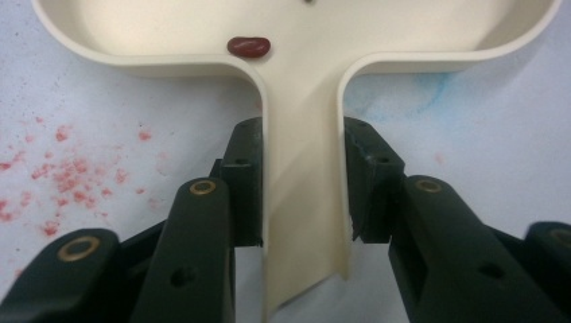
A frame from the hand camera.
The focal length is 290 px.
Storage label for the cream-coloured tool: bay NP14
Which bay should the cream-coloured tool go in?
The cream-coloured tool should go in bay NP14.
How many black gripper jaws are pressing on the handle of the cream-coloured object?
Two black jaws are pressing on the handle, one on each side.
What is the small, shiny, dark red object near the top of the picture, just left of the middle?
It looks like a red bean.
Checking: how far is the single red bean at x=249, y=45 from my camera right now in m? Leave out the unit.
0.101
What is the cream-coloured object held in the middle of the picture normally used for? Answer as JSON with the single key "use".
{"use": "scooping or sweeping up loose bits"}
